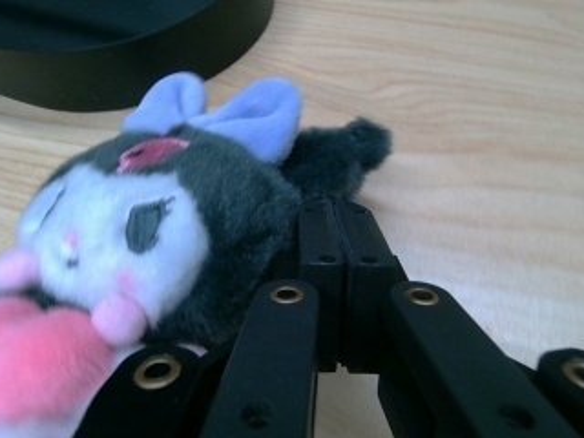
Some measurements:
In three-dimensional space, how far apart are the point at 208,278 and the point at 320,123?
=> 9.4 cm.
In three-dimensional space, how far apart are the point at 0,119 and the point at 276,148?
=> 14.5 cm.
In three-dimensional space, how far apart are the point at 398,250 and the point at 216,223?
=> 6.2 cm.
What depth would a depth sensor at the camera report for the point at 276,148?
=> 10.0 cm.
distance from camera to the point at 208,278?
=> 8.7 cm.
Tell me the distance between the camera and the point at 320,123.
=> 15.9 cm.
